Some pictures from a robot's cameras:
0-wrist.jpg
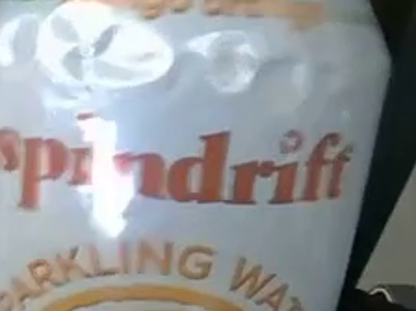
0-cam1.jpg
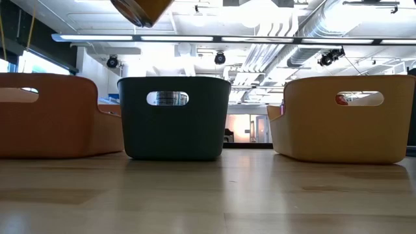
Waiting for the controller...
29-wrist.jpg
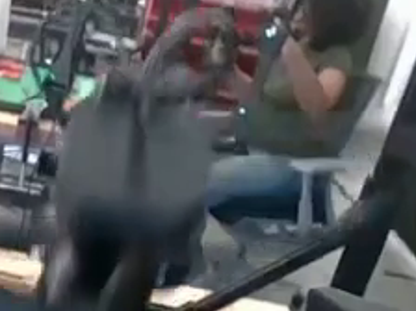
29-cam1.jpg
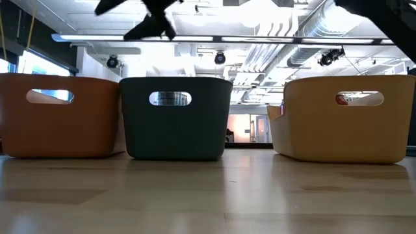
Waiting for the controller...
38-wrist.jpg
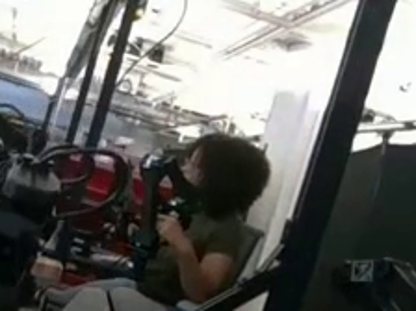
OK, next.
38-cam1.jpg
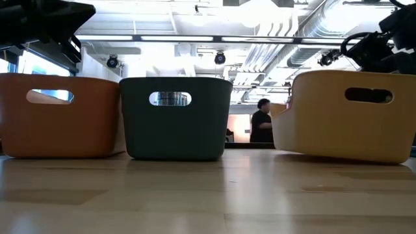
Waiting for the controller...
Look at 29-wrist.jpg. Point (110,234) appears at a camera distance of 244 mm.
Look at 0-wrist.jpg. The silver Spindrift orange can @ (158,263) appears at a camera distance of 72 mm.
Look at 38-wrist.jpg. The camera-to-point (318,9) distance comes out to 4581 mm.
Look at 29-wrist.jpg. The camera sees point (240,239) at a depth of 2382 mm.
